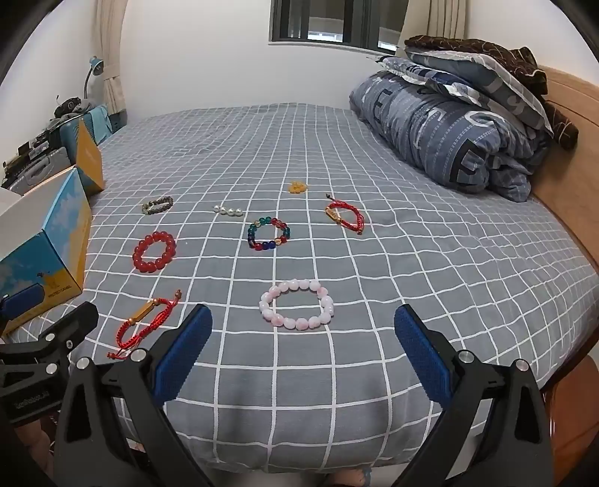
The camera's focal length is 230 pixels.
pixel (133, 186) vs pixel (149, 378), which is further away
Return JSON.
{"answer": "pixel (133, 186)"}
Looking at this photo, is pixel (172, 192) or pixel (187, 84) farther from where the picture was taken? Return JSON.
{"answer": "pixel (187, 84)"}
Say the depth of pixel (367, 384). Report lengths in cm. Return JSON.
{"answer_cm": 16.4}
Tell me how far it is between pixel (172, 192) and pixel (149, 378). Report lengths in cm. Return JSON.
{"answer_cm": 45.2}
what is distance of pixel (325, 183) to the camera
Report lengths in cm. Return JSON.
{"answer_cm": 47.2}
